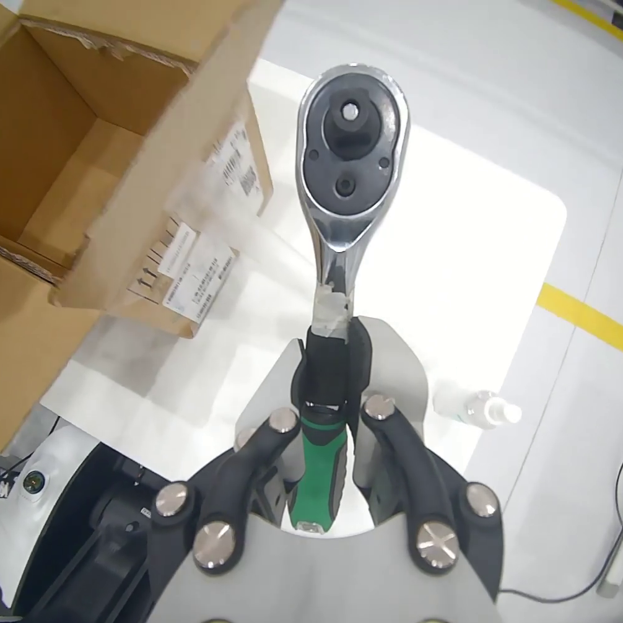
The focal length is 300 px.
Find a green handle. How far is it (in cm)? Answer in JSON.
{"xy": [314, 503], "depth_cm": 14.3}
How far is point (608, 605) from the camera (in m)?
0.881
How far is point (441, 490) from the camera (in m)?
0.067
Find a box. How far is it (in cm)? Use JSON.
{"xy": [86, 112], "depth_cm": 38.7}
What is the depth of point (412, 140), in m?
0.429
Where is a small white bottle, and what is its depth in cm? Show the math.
Pixel: (482, 409)
Edge pixels: (472, 424), (482, 391)
Apparent size = sqrt((482 - 472)^2 + (424 - 391)^2) = 34 px
True size ≈ 3.5 cm
Distance = focal length * true size / apparent size = 300 * 3.5 / 34 = 30.9 cm
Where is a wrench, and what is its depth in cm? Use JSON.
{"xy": [353, 119], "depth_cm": 8.7}
